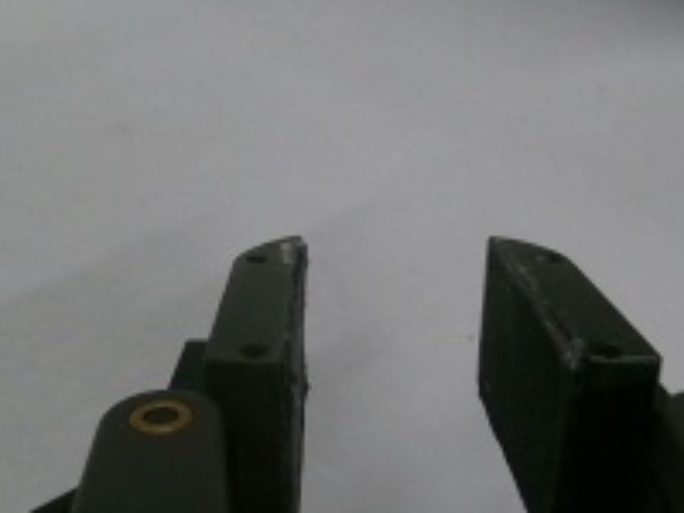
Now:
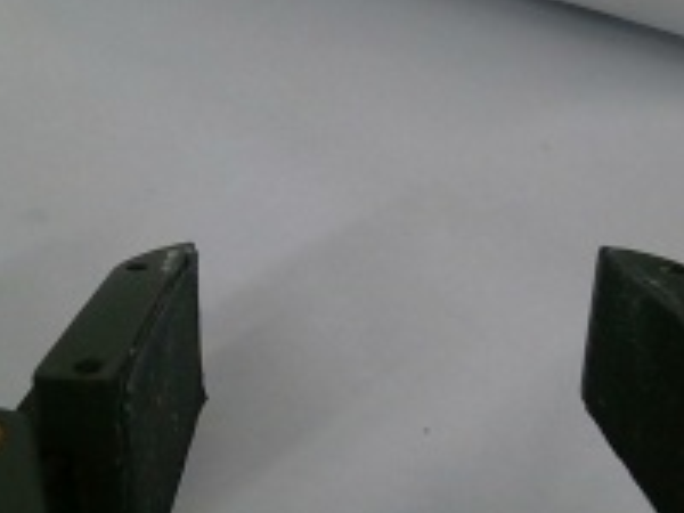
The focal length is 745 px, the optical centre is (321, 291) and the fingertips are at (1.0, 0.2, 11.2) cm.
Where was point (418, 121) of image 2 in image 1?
[481, 72]
